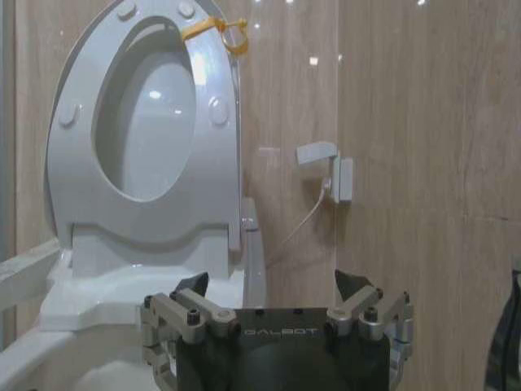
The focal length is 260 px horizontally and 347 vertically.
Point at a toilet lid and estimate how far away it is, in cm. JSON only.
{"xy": [143, 167], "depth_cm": 56.0}
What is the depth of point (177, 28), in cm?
54.5
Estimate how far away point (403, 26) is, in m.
0.466
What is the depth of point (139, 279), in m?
0.520
